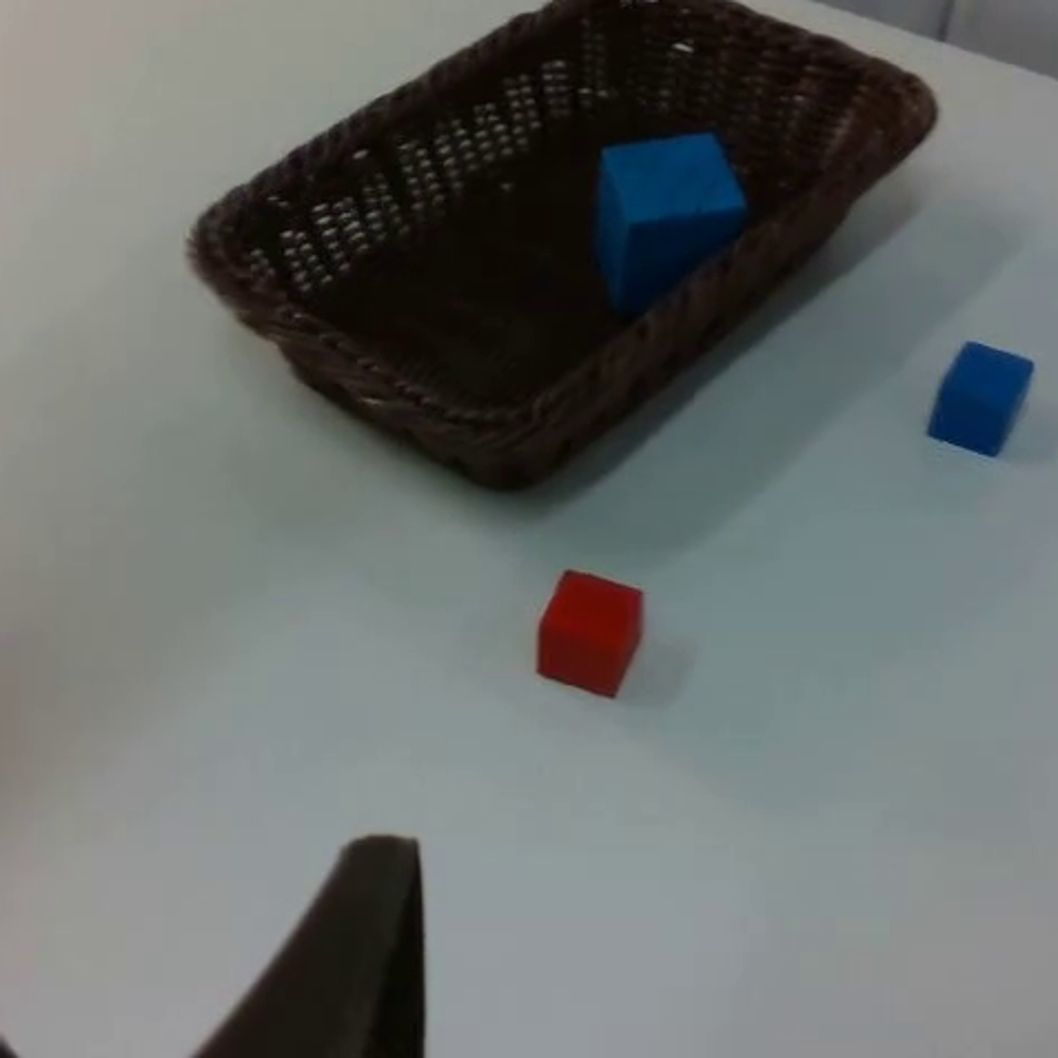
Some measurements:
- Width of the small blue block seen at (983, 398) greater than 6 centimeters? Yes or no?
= No
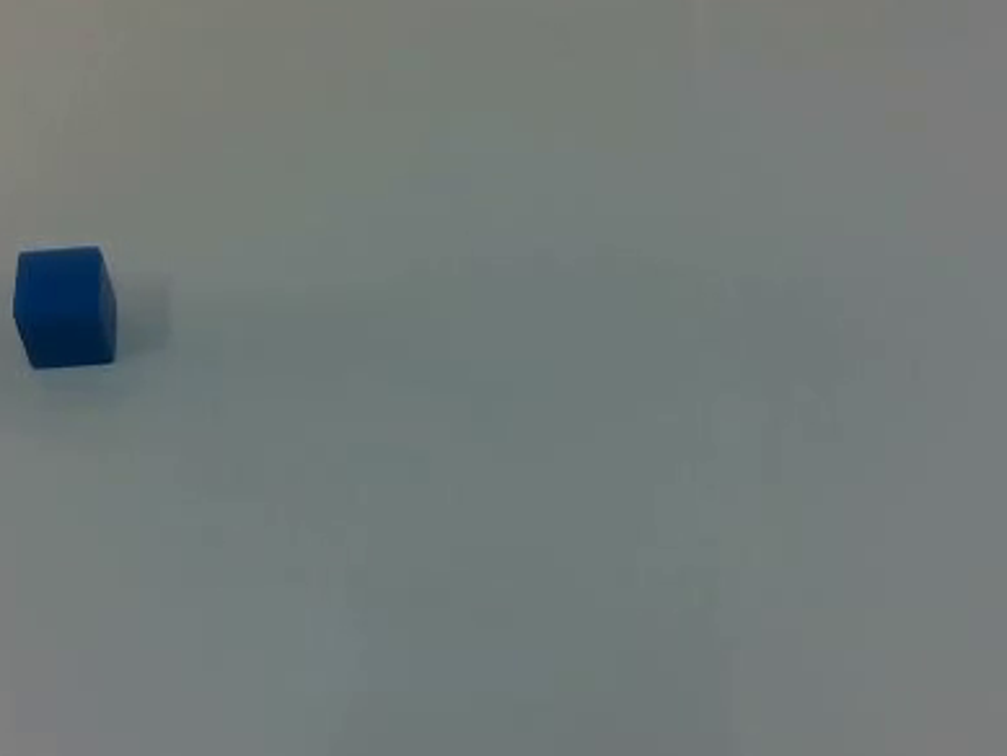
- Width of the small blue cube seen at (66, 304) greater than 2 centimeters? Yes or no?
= Yes
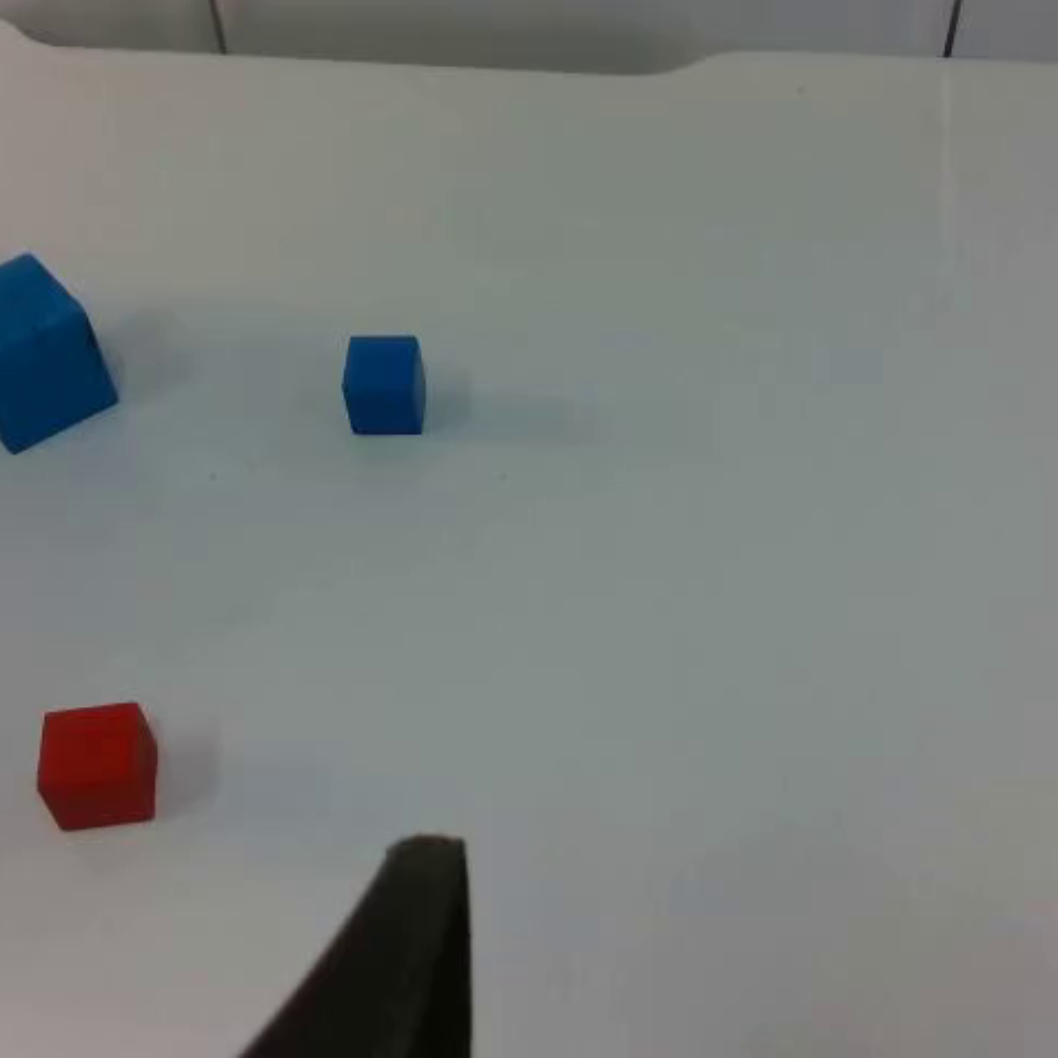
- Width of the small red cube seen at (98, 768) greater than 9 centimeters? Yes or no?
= No
